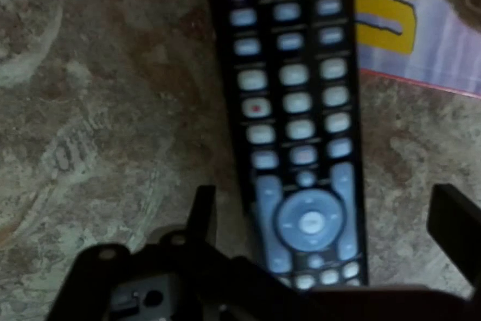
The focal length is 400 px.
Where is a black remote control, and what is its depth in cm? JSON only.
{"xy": [295, 89], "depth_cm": 13.3}
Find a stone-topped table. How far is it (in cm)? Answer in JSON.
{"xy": [81, 155], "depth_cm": 16.8}
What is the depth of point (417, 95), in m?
0.16
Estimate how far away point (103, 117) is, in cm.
16.3
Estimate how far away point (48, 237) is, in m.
0.18
